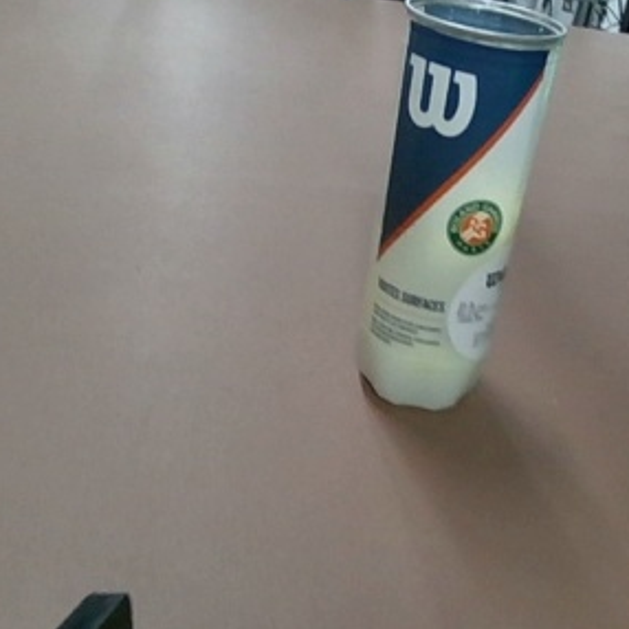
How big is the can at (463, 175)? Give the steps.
Physical span ~ 21.4 cm
Edge pixels: (432, 404), (488, 4)
Span in the image = sqrt((488 - 432)**2 + (404 - 4)**2) = 404 px
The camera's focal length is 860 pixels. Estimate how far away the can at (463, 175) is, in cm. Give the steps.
Depth = focal length * physical span / span in the image = 860 * 21.4 / 404 = 45.6 cm
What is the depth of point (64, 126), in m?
0.74
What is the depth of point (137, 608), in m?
0.34
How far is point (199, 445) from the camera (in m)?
0.43
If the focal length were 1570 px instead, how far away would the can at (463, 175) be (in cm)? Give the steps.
Depth = focal length * physical span / span in the image = 1570 * 21.4 / 404 = 83.2 cm
